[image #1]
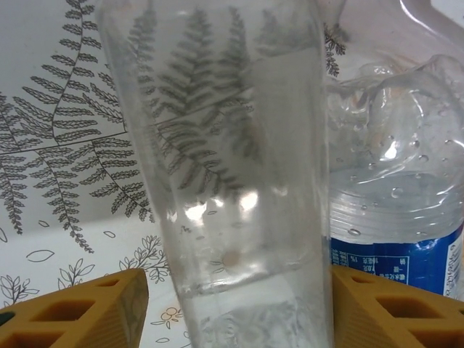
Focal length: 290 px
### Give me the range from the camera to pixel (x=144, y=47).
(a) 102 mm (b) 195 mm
a

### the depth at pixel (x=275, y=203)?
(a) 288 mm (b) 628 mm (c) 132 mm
c

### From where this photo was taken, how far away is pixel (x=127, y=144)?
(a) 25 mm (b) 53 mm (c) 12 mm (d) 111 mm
d

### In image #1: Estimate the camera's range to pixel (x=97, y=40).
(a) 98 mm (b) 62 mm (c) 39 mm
a

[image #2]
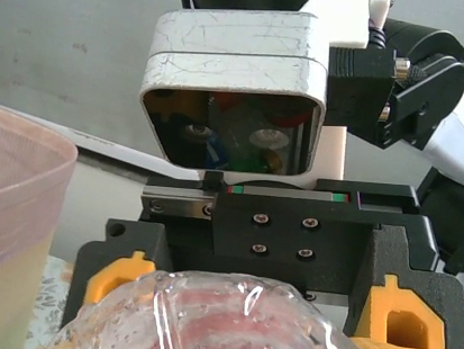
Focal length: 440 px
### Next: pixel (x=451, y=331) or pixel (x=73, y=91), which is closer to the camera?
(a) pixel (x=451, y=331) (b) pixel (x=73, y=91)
a

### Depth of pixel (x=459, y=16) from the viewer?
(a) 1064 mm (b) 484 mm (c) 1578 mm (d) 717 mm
d

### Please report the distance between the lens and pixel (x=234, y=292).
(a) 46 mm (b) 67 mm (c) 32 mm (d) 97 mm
b

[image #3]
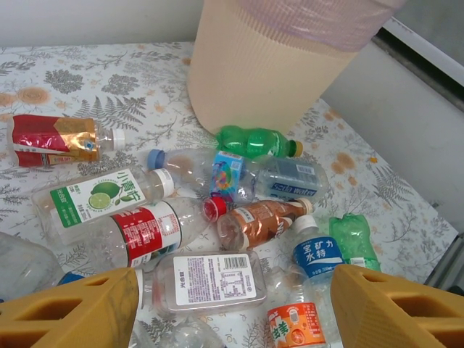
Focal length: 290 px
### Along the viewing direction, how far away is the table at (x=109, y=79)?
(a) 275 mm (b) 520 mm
b

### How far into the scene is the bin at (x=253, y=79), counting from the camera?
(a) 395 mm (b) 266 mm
a

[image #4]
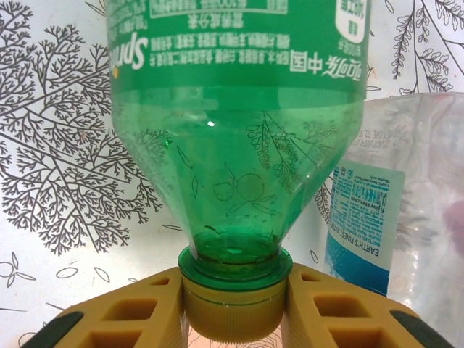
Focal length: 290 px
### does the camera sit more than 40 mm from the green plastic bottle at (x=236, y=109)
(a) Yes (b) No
a

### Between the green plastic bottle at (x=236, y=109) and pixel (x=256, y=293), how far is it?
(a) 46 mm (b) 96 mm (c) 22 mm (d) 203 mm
a

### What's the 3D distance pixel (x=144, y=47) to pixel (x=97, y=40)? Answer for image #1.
16 mm

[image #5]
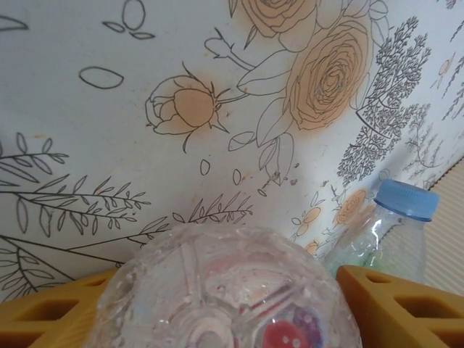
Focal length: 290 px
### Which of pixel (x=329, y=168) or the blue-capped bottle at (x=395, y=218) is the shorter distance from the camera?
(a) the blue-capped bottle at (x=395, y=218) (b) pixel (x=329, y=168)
b

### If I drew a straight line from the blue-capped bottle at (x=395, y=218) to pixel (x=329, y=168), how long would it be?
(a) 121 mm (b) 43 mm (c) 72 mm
c

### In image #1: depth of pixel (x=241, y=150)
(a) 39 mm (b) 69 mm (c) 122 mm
c

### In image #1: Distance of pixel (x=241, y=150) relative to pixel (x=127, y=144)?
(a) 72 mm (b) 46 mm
b

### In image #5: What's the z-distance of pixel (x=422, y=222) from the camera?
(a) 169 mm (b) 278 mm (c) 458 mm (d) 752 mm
a

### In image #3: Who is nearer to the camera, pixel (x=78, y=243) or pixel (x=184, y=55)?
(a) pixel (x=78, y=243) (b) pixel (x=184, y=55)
a

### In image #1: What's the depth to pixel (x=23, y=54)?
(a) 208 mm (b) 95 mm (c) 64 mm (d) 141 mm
b

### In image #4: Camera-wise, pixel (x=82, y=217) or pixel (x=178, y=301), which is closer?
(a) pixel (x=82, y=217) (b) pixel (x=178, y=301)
b

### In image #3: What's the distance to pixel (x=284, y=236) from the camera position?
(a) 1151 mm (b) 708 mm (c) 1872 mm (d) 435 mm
d

